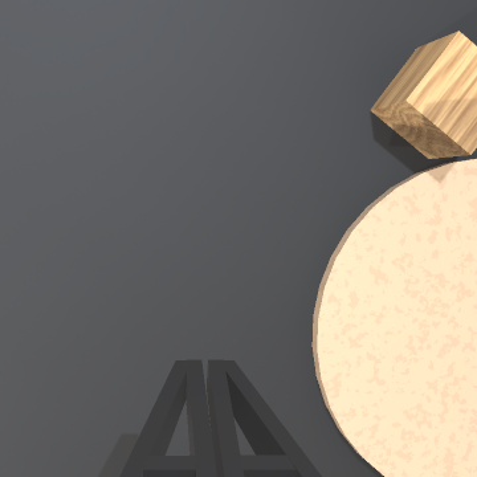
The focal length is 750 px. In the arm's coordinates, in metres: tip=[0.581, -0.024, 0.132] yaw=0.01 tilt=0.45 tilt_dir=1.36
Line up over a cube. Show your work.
Cube: at (447, 97)
Going straight down, the gripper lands at: (146, 302)
Offset right in the picture ≈ 0.072 m
Offset up in the picture ≈ 0.052 m
Picture right, in the arm's axes = (cos(yaw), sin(yaw)) = (cos(0.01), sin(0.01)) = (1.000, 0.010)
Picture up, in the arm's axes = (-sin(yaw), cos(yaw)) = (-0.010, 1.000)
Move = offset right × picture right + offset up × picture up = 0.072 × (1.000, 0.010) + 0.052 × (-0.010, 1.000) = (0.071, 0.053) m
Target = tip + move = (0.581, -0.024) + (0.071, 0.053) = (0.652, 0.029) m
Length of the move = √(0.071² + 0.053²) = 0.089 m
Lined up to begin with (within 0.02 m)? 0.089 ≥ 0.02, so no
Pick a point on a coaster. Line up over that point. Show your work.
Coaster: at (449, 323)
Going straight down, the gripper lands at: (146, 302)
Offset right in the picture ≈ 0.083 m
Offset up in the picture ≈ -0.007 m
Picture right, in the arm's axes = (cos(yaw), sin(yaw)) = (cos(0.01), sin(0.01)) = (1.000, 0.010)
Picture up, in the arm's axes = (-sin(yaw), cos(yaw)) = (-0.010, 1.000)
Move = offset right × picture right + offset up × picture up = 0.083 × (1.000, 0.010) + (-0.007) × (-0.010, 1.000) = (0.083, -0.006) m
Target = tip + move = (0.581, -0.024) + (0.083, -0.006) = (0.664, -0.030) m
Length of the move = √(0.083² + (-0.006)²) = 0.083 m
Lined up to begin with (within 0.02 m)? 0.083 ≥ 0.02, so no
